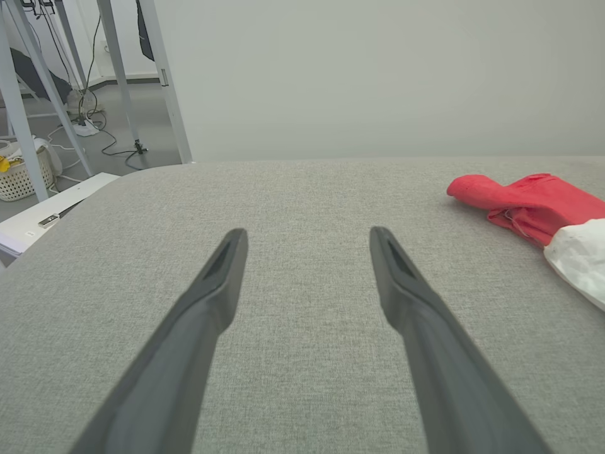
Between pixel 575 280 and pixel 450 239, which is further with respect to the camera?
pixel 450 239

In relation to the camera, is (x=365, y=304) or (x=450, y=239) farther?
(x=450, y=239)

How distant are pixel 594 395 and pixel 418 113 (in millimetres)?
531

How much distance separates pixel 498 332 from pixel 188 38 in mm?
638

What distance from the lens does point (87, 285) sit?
0.25m

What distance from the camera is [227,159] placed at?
2.255 feet

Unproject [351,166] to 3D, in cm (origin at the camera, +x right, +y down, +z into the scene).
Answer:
(6.5, -8.0, 40.5)

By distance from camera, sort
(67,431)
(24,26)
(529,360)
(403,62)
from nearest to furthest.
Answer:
1. (67,431)
2. (529,360)
3. (403,62)
4. (24,26)

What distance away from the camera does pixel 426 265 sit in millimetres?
248

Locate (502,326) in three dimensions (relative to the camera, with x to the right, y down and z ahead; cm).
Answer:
(13.2, 6.6, 20.4)

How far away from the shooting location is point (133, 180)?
414 millimetres

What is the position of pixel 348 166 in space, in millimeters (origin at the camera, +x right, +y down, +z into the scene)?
(61, -80, 406)

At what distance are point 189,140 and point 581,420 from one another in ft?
2.33

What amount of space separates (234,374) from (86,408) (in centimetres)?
8.7

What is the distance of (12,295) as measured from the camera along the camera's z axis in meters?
0.24

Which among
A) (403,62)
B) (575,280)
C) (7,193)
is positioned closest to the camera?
(575,280)

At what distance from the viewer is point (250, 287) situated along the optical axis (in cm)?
23.6

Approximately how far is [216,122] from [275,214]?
16.47 inches

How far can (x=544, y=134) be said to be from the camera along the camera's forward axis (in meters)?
0.59

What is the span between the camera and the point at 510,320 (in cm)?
20.7

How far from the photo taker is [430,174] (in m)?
0.38

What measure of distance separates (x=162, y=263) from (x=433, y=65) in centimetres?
55.2

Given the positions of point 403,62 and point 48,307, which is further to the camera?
point 403,62
